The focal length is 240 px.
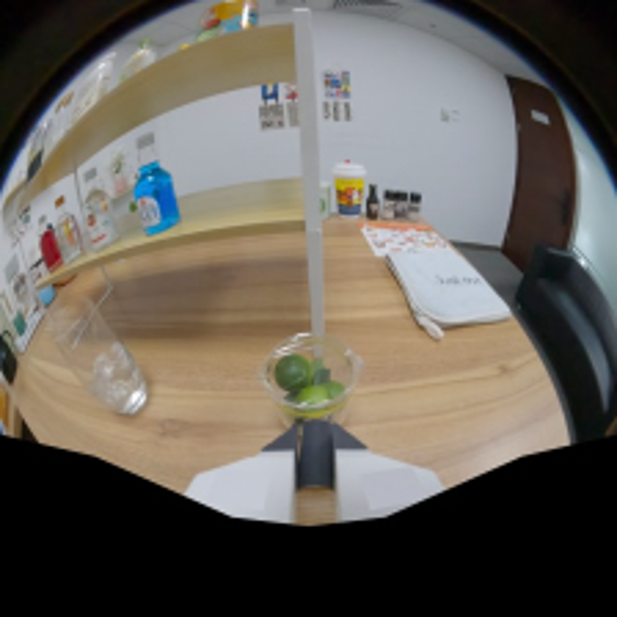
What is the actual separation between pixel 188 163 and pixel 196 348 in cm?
201.3

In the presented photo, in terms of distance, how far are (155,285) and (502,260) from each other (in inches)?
115.71

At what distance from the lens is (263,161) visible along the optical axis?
5.339ft

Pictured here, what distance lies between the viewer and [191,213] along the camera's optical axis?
0.704 ft

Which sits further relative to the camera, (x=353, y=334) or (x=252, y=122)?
(x=252, y=122)

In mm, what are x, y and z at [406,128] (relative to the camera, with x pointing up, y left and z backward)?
(1499, -802, -1413)

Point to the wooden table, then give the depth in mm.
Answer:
[414, 400], 216 mm

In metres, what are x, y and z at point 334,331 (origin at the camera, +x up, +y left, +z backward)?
(-0.027, -0.032, -0.297)

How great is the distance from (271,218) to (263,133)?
1.87m

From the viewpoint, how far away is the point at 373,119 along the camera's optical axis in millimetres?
1392

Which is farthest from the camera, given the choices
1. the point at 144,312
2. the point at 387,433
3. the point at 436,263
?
the point at 436,263

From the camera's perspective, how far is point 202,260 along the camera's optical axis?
1.553ft

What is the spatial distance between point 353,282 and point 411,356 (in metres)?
0.16

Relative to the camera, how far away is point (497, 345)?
25.5 centimetres

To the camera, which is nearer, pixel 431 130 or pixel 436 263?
pixel 436 263

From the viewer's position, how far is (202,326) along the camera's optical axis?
31.7 centimetres

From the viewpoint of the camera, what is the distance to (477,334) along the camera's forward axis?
274mm

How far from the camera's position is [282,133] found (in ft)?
4.87
